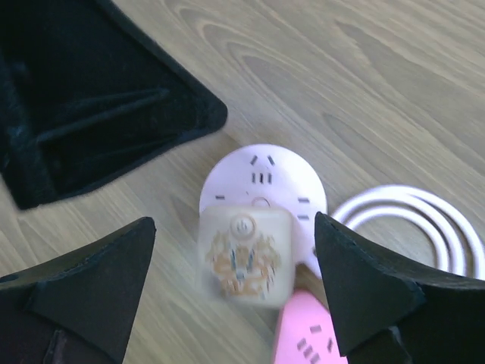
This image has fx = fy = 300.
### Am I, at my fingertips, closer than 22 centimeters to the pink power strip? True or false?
True

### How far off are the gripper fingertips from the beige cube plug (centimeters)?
3.4 centimeters

